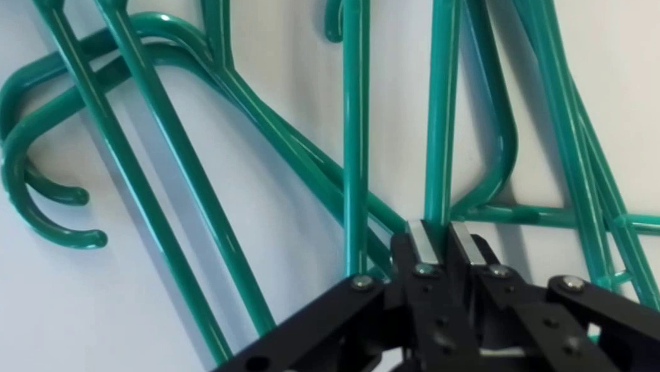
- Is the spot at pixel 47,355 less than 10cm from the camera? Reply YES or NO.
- NO
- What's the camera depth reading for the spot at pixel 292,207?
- approximately 19.7cm
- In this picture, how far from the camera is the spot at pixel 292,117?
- approximately 18.5cm
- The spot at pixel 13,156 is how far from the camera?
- approximately 19.1cm
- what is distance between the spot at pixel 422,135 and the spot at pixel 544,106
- approximately 5.1cm
